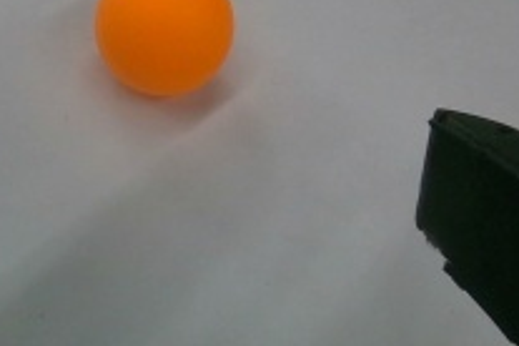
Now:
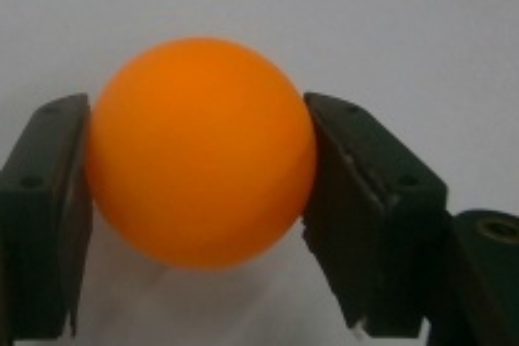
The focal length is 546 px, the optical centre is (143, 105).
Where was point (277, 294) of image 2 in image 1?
[264, 168]
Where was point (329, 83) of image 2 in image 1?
[313, 25]
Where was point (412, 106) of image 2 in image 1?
[382, 42]
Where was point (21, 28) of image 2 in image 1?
out of view
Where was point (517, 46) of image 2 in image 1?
out of view
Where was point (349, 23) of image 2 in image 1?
out of view
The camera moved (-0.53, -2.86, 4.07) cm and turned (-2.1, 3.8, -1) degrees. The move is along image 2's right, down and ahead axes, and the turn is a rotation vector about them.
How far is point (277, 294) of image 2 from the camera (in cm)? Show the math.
Same point in image 1: (264, 168)
Lens distortion: small
Without the rotation = (264, 168) rotated by (2.1, -3.8, 1) degrees = (225, 149)
Parallax in y = 149 − 294 = -145 px
Pixels from centre = 149 − 105 = 44 px
Depth = (focal length × move down − pixels from centre × move ahead) ÷ parallax = (546 × (-2.86) − 44 × 4.07) ÷ (-145) = (-1561.56 − 179.08) ÷ (-145) = -1740.64 ÷ (-145) = 12.0 cm
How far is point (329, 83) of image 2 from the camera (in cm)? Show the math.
Same point in image 1: (313, 25)
Lens distortion: small
Without the rotation = (313, 25) rotated by (2.1, -3.8, 1) degrees = (276, 9)
Parallax in y = 9 − 83 = -74 px
Pixels from centre = 9 − 105 = -96 px
Depth = (focal length × move down − pixels from centre × move ahead) ÷ parallax = (546 × (-2.86) − (-96) × 4.07) ÷ (-74) = (-1561.56 − (-390.72)) ÷ (-74) = -1170.84 ÷ (-74) = 15.8 cm
